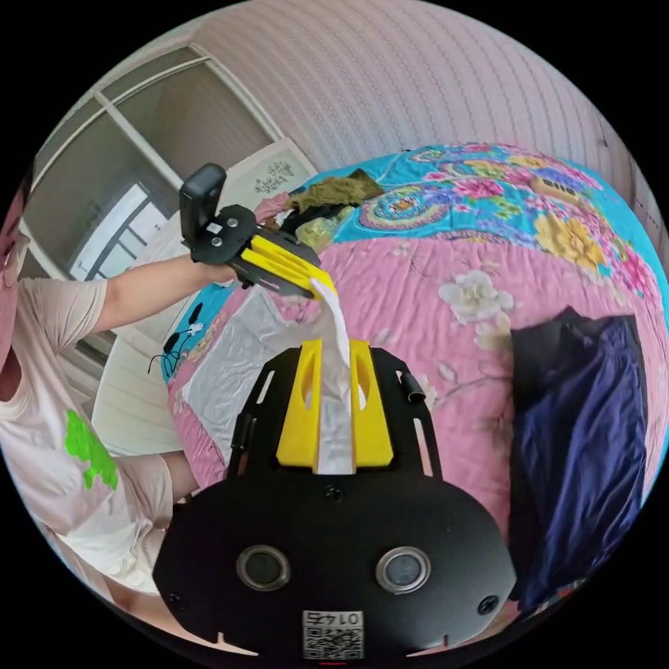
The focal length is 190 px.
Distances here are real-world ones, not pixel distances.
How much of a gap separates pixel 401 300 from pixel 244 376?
0.434m

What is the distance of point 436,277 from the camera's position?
1.182ft

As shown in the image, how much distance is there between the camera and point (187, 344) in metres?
0.869

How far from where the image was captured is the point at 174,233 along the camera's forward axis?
0.923 metres

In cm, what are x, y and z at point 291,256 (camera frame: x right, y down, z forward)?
(-4.5, -8.7, 18.8)

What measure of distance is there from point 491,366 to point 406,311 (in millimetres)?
183

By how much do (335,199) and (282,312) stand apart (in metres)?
0.471

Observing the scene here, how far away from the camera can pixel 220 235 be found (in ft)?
0.547

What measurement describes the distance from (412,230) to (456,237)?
0.425 ft

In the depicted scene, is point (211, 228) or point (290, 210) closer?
point (211, 228)

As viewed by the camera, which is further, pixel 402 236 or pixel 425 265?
pixel 402 236

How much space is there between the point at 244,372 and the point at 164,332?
1.057 meters

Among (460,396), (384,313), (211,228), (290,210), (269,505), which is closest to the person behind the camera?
(269,505)

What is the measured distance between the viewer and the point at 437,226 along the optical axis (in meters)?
0.444

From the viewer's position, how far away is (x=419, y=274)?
0.389 m

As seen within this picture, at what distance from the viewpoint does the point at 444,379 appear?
0.884ft

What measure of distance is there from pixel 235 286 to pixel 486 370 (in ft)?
3.358

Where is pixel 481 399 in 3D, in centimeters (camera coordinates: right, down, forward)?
(21.2, 8.3, 22.7)

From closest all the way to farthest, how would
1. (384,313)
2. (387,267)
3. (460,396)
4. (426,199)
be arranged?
(460,396) < (384,313) < (387,267) < (426,199)

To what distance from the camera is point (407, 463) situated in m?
0.056

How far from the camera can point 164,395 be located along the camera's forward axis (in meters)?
1.232

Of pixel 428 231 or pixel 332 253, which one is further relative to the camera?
pixel 332 253

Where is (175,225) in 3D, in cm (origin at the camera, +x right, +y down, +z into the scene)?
(-107.5, -78.4, 91.4)
